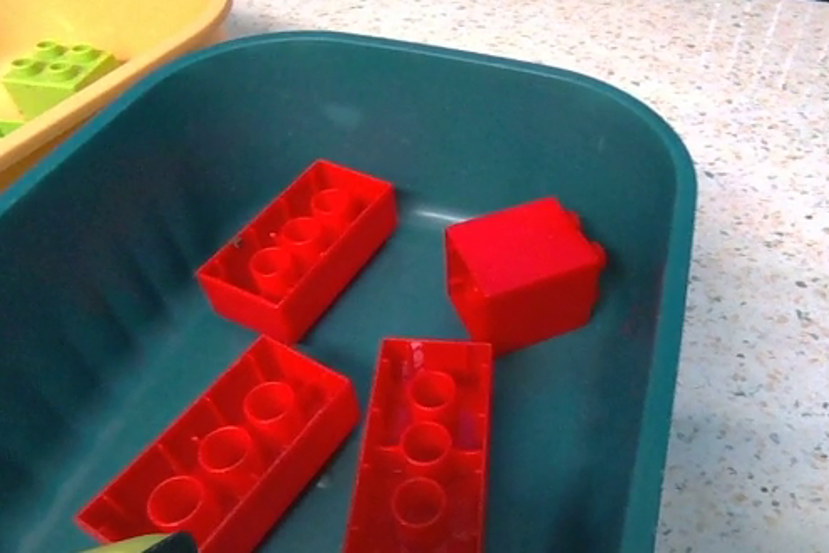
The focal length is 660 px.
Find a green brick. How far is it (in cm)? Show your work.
Pixel: (57, 71)
Edges: (11, 97), (90, 47)
Span in pixels = sqrt((90 - 11)^2 + (97 - 47)^2) = 93 px
True span: about 3.9 cm
Depth = focal length * true span / span in pixels = 660 * 3.9 / 93 = 27.7 cm
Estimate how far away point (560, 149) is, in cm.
21.7
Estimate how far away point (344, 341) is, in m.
0.213
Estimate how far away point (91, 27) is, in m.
0.286
